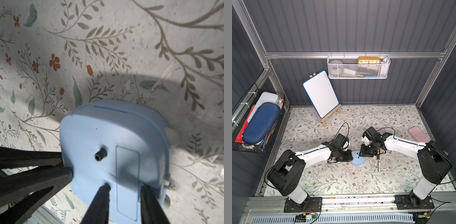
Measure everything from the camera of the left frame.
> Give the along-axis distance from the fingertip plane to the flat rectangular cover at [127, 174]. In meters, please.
0.007m ahead.
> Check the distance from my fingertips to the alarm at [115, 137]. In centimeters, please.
I estimate 3.6cm.
